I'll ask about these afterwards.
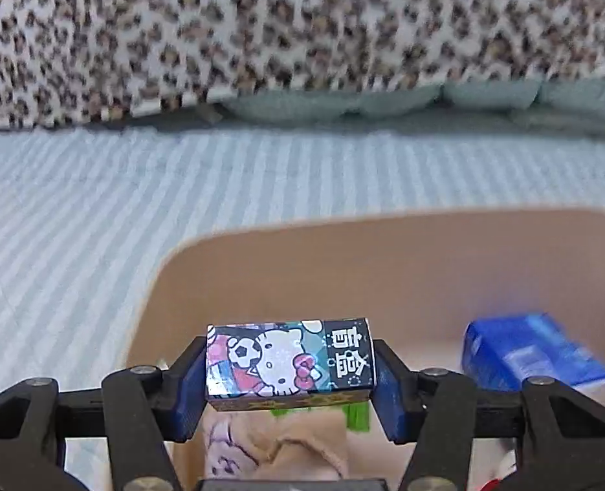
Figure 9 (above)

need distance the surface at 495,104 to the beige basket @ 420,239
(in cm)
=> about 46.8 cm
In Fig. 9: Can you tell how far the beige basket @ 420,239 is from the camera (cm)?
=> about 27.6 cm
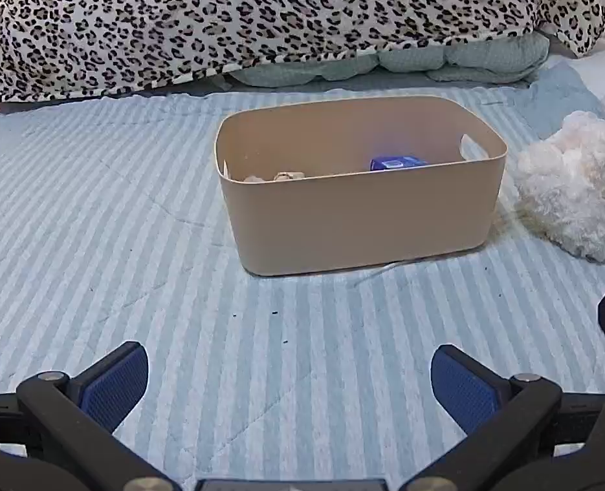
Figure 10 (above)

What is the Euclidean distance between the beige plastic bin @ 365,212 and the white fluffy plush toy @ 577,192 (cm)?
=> about 24.6 cm
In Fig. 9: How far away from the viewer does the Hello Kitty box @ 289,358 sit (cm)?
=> about 13.4 cm
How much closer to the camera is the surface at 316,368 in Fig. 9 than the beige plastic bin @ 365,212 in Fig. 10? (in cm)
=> 31.7 cm
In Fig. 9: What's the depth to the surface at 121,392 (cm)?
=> about 9.0 cm
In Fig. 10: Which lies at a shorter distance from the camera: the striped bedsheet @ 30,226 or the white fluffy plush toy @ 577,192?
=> the white fluffy plush toy
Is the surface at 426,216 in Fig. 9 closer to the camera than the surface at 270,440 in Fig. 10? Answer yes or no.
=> yes
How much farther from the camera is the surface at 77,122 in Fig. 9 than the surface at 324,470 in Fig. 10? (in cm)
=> 26.6 cm
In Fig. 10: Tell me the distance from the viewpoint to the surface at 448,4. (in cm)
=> about 81.9 cm
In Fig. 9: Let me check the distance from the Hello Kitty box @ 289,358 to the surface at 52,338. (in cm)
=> about 26.3 cm
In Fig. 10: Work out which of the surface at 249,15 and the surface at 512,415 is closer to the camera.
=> the surface at 512,415
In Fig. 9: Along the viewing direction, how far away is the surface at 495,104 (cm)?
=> about 64.2 cm
